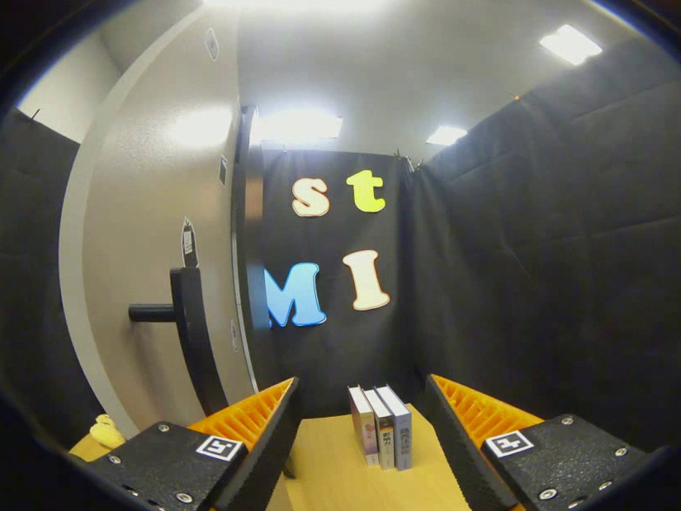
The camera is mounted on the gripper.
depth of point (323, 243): 1.230 metres
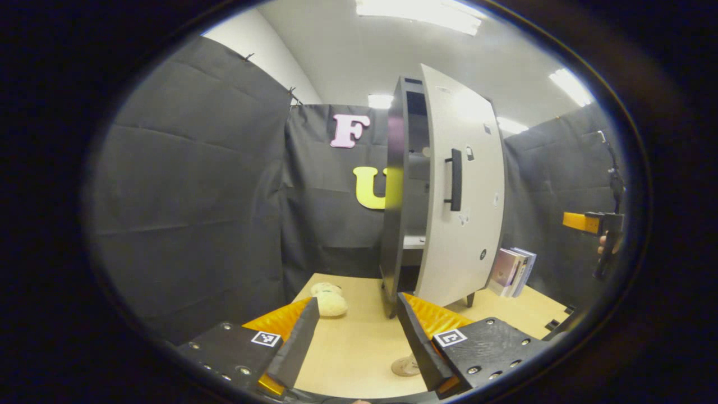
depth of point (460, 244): 0.412 metres
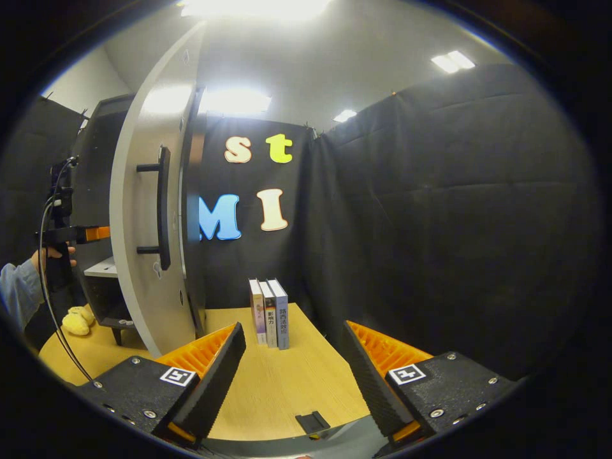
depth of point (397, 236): 0.785 metres
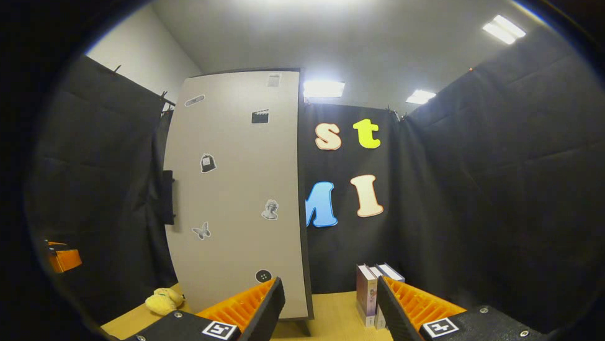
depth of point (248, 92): 0.490 metres
